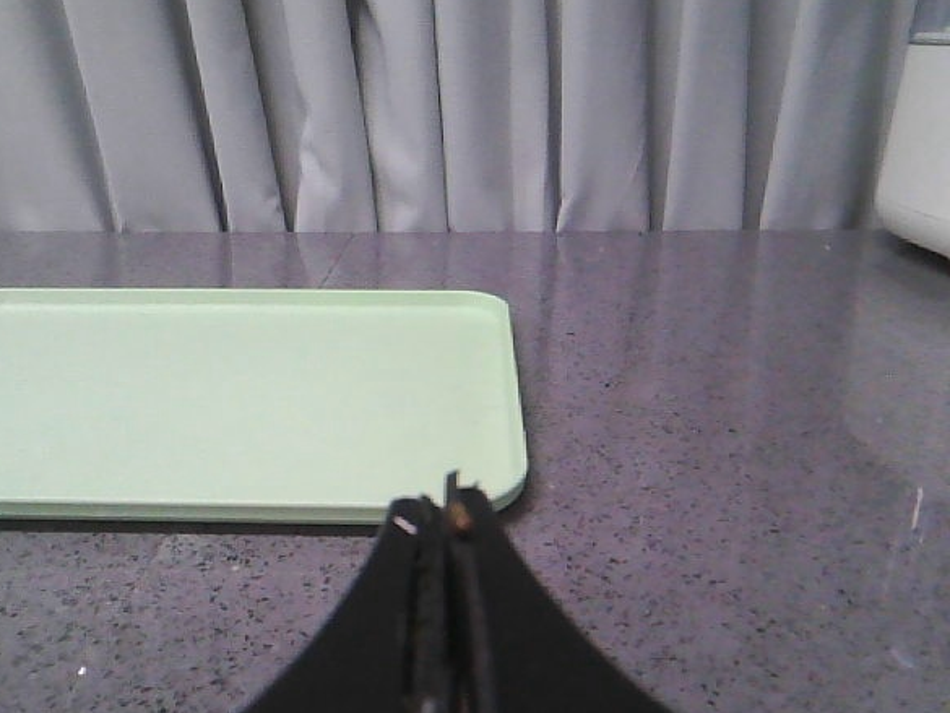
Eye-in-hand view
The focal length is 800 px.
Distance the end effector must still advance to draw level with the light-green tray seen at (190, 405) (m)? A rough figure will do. 0.26 m
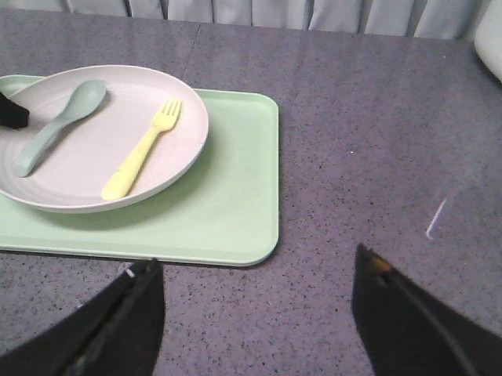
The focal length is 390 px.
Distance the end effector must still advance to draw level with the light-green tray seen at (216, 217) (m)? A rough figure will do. 0.24 m
